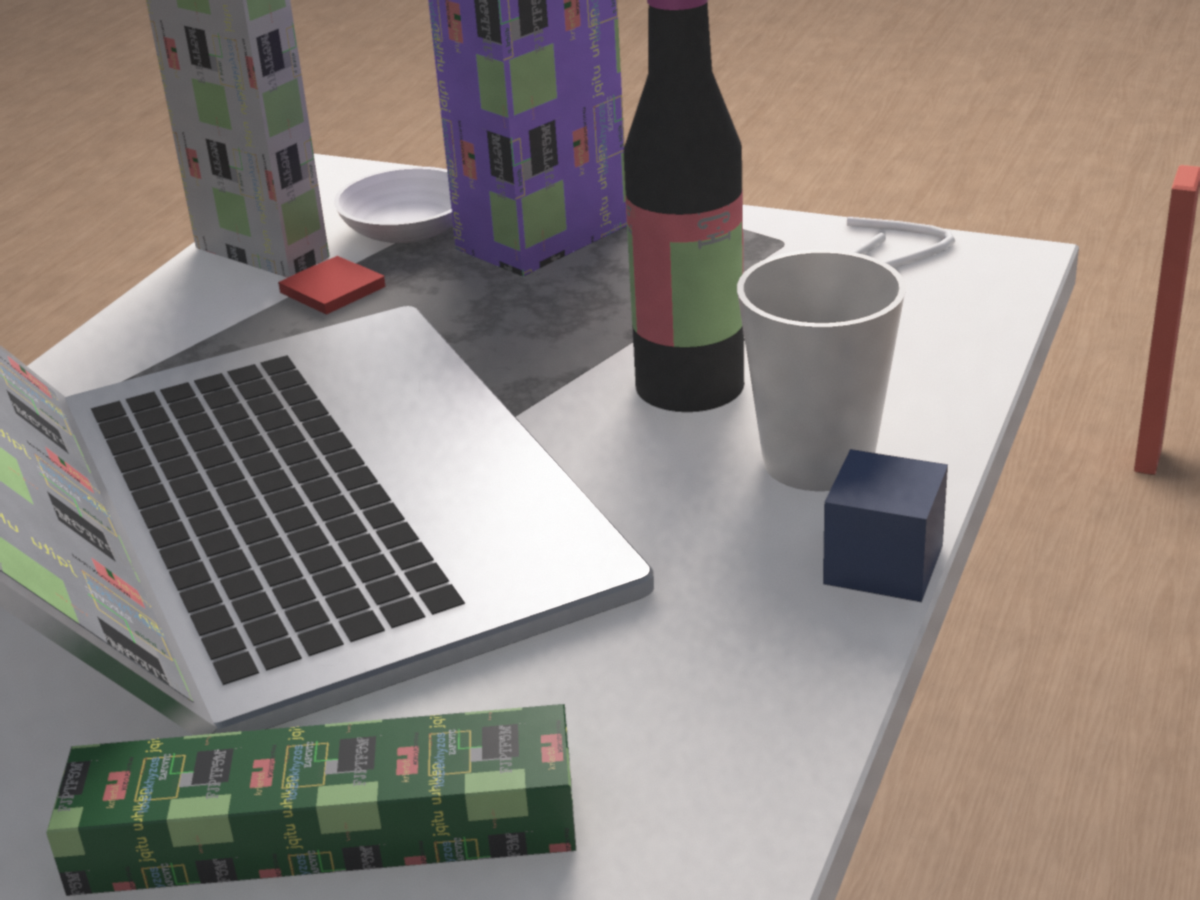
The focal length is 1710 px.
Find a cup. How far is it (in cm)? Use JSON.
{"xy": [819, 363], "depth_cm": 79.1}
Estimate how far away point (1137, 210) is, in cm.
321.8
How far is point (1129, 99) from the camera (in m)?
3.684
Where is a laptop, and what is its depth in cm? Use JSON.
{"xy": [292, 524], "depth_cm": 81.8}
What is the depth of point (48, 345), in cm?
300.1
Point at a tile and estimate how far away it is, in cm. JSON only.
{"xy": [331, 284], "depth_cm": 104.5}
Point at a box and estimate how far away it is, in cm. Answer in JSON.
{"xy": [313, 800], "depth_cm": 62.8}
